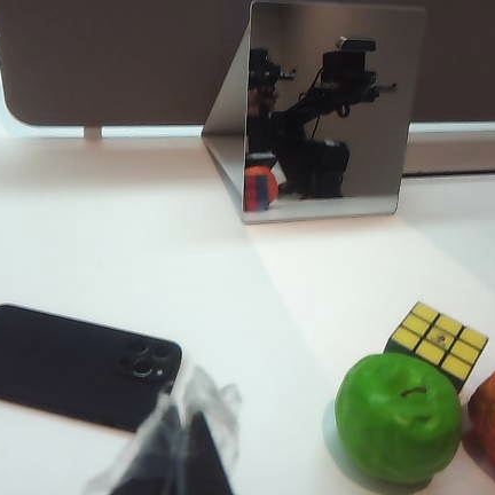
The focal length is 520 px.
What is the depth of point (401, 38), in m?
0.56
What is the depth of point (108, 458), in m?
0.34
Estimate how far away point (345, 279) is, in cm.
52.0
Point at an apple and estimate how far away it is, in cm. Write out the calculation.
Position in the image: (398, 406)
Edge pixels: (336, 418), (461, 418)
Size in pixels = 461 - 336 = 125 px
True size ~ 7.6 cm
Depth = focal length * true size / size in pixels = 520 * 7.6 / 125 = 31.6 cm
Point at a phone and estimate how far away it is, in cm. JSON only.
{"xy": [71, 368], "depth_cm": 38.8}
